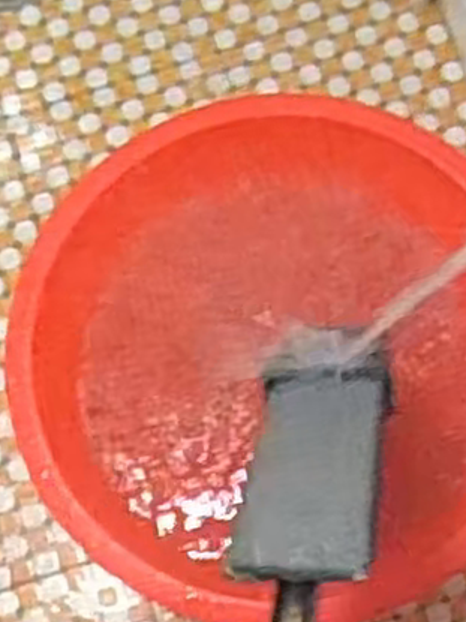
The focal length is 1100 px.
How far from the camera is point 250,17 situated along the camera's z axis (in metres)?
1.568

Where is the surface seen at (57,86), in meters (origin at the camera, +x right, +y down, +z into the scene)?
(-0.238, -0.306, 1.554)

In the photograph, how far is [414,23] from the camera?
1.527 m

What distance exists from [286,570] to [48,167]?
2.935ft

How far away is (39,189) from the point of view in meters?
1.521

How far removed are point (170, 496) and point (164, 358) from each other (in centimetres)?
17.6

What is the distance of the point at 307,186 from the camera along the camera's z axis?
1.377 meters

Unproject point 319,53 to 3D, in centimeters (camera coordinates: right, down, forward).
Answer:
(12.1, -35.3, 154.1)

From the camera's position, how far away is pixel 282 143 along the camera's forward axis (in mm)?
1364

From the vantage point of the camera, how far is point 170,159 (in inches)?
53.66

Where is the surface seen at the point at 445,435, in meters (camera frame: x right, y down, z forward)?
(0.259, 0.151, 1.317)

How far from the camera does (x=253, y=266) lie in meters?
1.396

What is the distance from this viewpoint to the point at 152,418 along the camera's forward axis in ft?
4.484

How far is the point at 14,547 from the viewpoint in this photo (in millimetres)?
1361

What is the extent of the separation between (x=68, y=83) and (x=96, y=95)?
4.5cm
